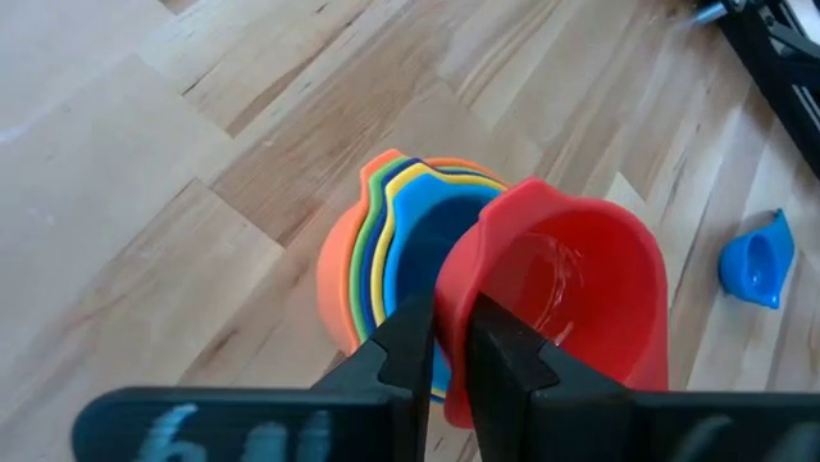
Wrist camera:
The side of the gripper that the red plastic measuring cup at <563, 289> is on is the right.
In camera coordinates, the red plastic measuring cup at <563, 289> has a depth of 129 mm.
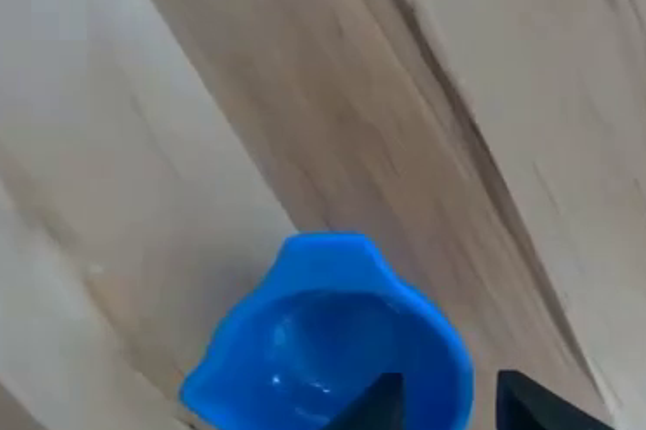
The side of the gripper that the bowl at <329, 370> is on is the left.
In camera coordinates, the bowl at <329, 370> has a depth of 134 mm.
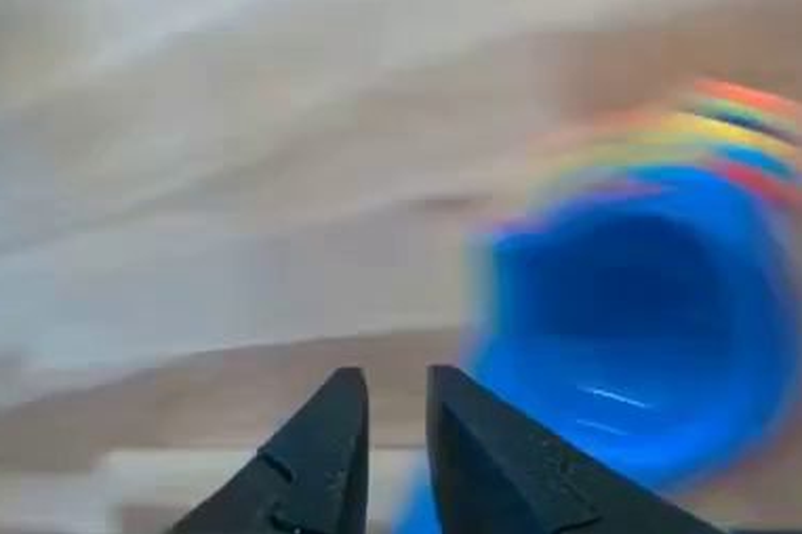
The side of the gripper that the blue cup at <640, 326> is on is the right.
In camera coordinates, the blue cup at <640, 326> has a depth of 142 mm.
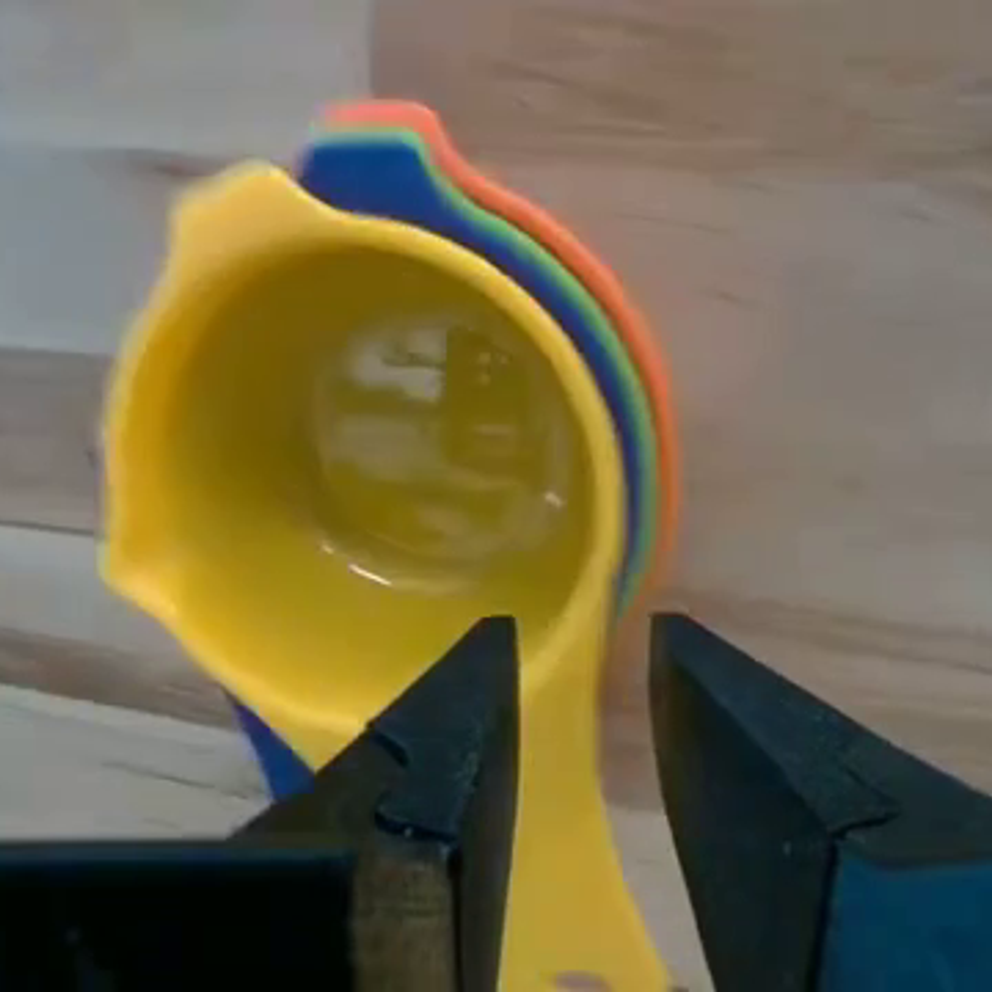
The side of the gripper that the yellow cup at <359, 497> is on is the left.
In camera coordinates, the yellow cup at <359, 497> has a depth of 168 mm.
